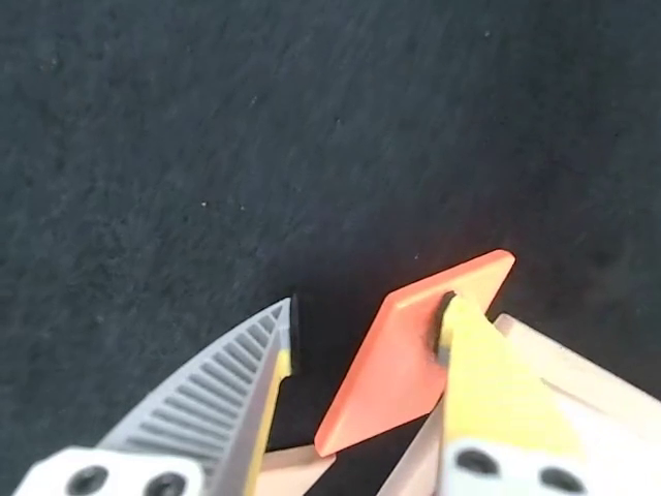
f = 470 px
<question>Give me the range from the camera to the spot at (164, 73). [cm] Format: JSON</question>
<answer>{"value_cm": 10.1}</answer>
<question>Give me the range from the camera to the orange parallelogram near (398, 357). [cm] Format: JSON</question>
<answer>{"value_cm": 12.0}</answer>
<question>Give me the range from the camera to the spot at (296, 402). [cm] Format: JSON</question>
<answer>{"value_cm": 12.4}</answer>
<question>Give me the range from the camera to the spot at (490, 200). [cm] Format: JSON</question>
<answer>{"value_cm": 11.8}</answer>
<question>Give me the range from the camera to the spot at (368, 71). [cm] Format: JSON</question>
<answer>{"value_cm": 10.6}</answer>
<question>Give me the range from the camera to the spot at (500, 423). [cm] Format: JSON</question>
<answer>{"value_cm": 8.3}</answer>
